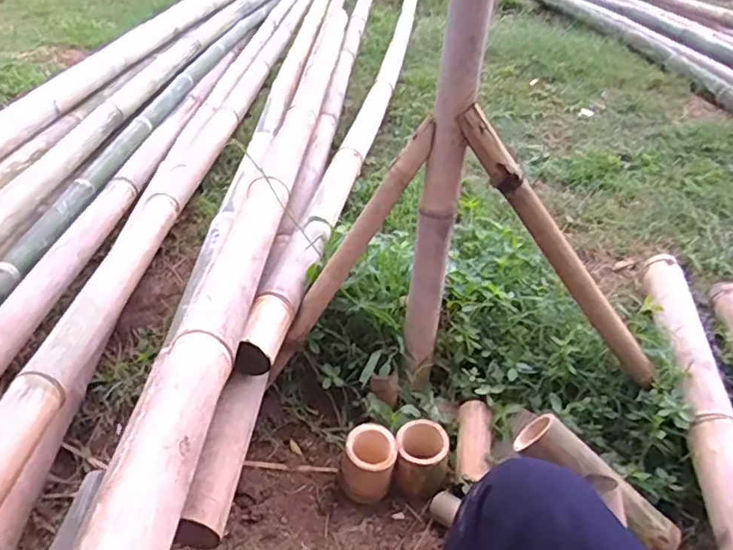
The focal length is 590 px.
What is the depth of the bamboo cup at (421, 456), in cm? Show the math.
Edges: (424, 418), (419, 503)
Actual span ≈ 13.2 cm
Apparent span = √((424 − 419)² + (503 − 418)²) = 85 px
Depth = focal length × actual span / apparent span = 590 × 13.2 / 85 = 91.6 cm
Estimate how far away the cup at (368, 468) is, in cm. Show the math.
Edges: (377, 423), (358, 503)
Actual span ≈ 12.6 cm
Apparent span = √((377 − 358)² + (503 − 423)²) = 82 px
Depth = focal length × actual span / apparent span = 590 × 12.6 / 82 = 90.7 cm
